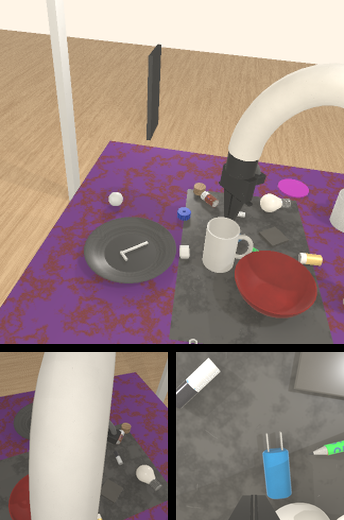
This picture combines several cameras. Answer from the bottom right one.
Compute the left/right, up/down and forward/back components of the move to the battery @ [193, 384], in the hand frame. Give it in cm. Reply in plain English.
Answer:
Looks like 5.0 centimeters left, 8.9 centimeters up and 2.8 centimeters forward.
How far does the hand need to go straight ahead to be even with the tile @ [331, 367] (cm)? Reply in plain English.
Answer:
Something like 3.1 centimeters.
Check the distance from my fingertips to the plug @ [277, 471]. Give it in cm. Reply in plain English.
Answer:
3.4 centimeters, roughly.
Which way to the tile @ [331, 367] from the tool tip, left or right? Reply in plain English.
Answer:
Right!
